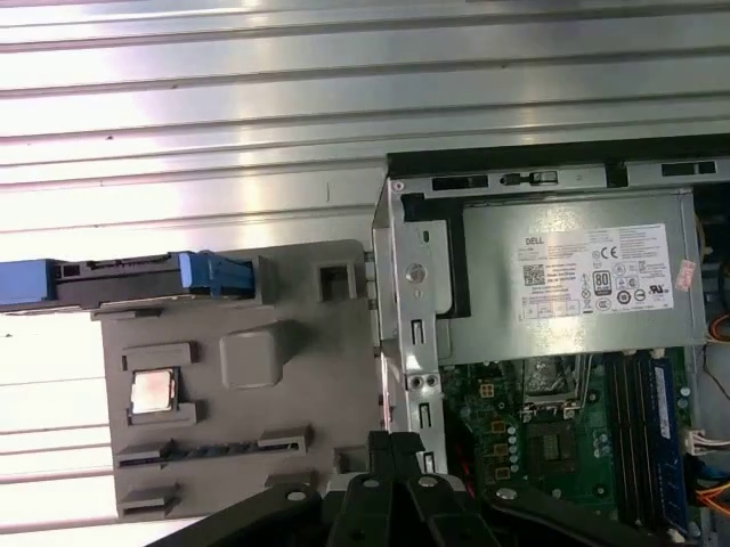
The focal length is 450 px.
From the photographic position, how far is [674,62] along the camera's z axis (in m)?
0.396

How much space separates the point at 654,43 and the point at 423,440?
412mm

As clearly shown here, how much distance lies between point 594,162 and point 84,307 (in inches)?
10.12

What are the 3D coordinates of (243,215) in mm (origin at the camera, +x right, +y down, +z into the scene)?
(-100, -53, 380)

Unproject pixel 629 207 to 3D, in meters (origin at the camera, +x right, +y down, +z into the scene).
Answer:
(0.133, -0.035, 0.224)

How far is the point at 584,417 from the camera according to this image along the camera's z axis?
1.179ft

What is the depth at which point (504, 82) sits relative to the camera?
0.391 meters

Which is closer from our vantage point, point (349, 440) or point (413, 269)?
point (413, 269)

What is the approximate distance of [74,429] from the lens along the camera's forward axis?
1.213ft

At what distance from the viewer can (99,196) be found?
37.9 cm

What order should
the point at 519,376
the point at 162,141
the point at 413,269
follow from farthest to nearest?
the point at 162,141
the point at 519,376
the point at 413,269

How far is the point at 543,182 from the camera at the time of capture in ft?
0.704

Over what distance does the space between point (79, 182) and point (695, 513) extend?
572mm

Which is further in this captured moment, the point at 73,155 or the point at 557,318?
the point at 73,155

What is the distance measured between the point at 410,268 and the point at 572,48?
0.317 m

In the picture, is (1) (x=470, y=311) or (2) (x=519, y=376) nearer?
(1) (x=470, y=311)

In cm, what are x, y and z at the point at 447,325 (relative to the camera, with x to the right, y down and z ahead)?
(4.1, 2.2, 21.9)

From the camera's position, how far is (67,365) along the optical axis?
372 millimetres

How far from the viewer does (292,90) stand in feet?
1.266

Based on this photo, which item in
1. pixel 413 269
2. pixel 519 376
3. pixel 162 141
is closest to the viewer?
pixel 413 269

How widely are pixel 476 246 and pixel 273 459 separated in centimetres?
25.0

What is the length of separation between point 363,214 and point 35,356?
29.7cm

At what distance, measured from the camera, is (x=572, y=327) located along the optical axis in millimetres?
222
